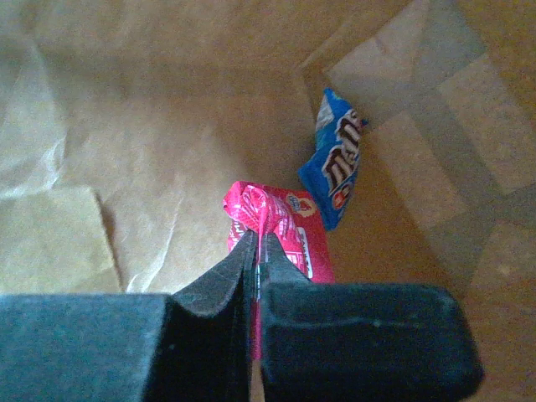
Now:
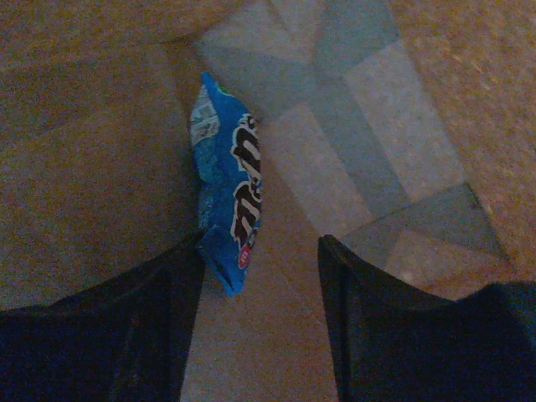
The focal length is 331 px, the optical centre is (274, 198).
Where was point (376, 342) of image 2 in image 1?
on the gripper
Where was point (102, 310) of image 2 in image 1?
on the gripper
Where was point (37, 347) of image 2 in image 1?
on the gripper
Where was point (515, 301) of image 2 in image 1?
on the gripper
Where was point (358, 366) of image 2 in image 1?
on the gripper
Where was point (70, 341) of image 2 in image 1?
on the gripper
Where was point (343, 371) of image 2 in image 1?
on the gripper
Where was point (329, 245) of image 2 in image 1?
on the gripper
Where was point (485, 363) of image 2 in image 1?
on the gripper
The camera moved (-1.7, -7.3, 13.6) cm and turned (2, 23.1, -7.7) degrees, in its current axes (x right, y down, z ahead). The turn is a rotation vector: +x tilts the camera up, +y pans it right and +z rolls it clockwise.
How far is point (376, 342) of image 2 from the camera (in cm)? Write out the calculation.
Match in image 1: it moves with the camera, so can't triangulate
Depth by eye ≈ 6.6 cm
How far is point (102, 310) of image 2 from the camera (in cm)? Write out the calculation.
Match in image 1: it moves with the camera, so can't triangulate
Depth by eye ≈ 6.3 cm
